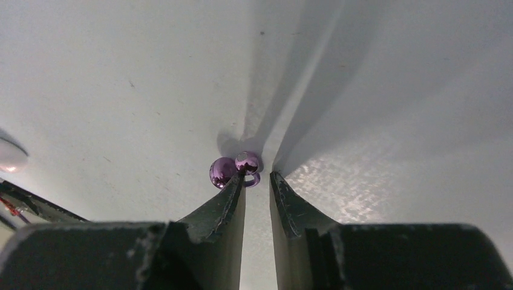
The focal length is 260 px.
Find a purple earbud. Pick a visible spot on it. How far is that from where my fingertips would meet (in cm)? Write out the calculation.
Where the fingertips would meet: at (257, 176), depth ~ 14.9 cm
Purple earbud: at (233, 170), depth ~ 14.6 cm
Forward = object depth - fingertip depth = 14.6 - 14.9 = -0.3 cm
Right of the fingertips ~ -1.4 cm
Down from the fingertips ~ -0.4 cm
Distance = sqrt(forward**2 + right**2 + down**2) = sqrt((-0.3)**2 + (-1.4)**2 + (-0.4)**2) = 1.5 cm
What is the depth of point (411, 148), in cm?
10.4
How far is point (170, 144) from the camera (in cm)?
16.5
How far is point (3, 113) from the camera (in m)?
0.223
